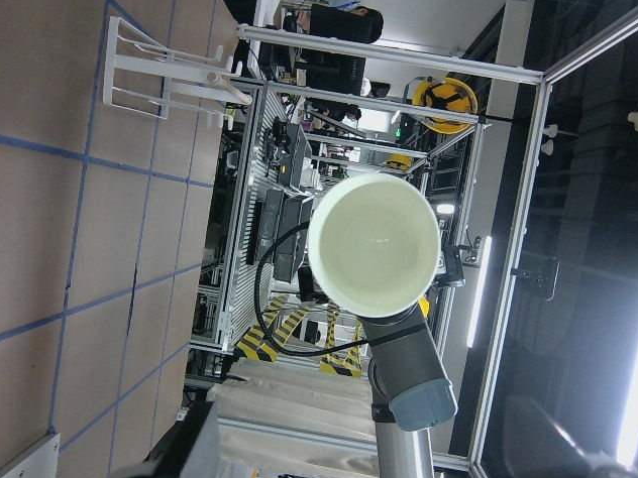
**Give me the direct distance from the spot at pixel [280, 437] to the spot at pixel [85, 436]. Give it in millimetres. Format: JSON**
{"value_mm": 905}

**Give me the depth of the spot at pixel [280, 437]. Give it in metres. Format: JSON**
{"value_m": 1.642}

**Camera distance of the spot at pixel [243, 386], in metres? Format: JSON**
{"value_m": 2.023}

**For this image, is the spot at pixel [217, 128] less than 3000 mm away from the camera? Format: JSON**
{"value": true}

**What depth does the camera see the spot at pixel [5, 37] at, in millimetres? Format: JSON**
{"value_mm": 505}

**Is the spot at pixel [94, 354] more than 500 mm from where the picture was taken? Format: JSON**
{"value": true}

